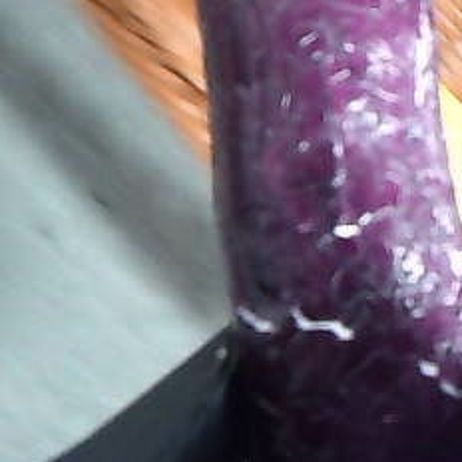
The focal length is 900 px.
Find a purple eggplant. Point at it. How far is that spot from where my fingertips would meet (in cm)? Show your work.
Where the fingertips would meet: at (364, 353), depth ≈ 13.3 cm
Purple eggplant: at (361, 329), depth ≈ 10.2 cm
Ahead = object depth - fingertip depth = 10.2 - 13.3 = -3.1 cm
Right of the fingertips ≈ 0.0 cm
Down from the fingertips ≈ -0.9 cm
Distance = sqrt(ahead^2 + right^2 + down^2) = sqrt((-3.1)^2 + 0.0^2 + (-0.9)^2) = 3.2 cm
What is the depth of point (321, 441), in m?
0.094
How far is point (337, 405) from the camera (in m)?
0.102
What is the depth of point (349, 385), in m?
0.102
